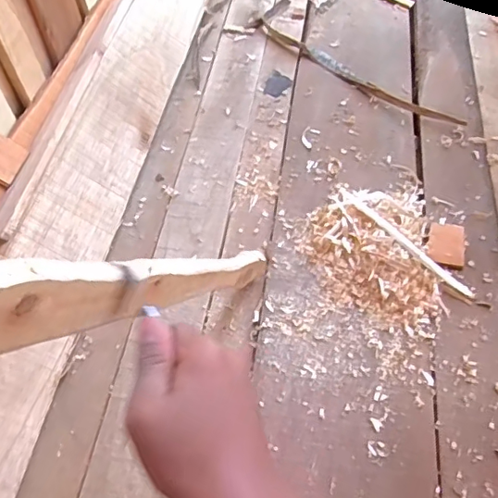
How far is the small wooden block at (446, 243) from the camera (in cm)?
66.5
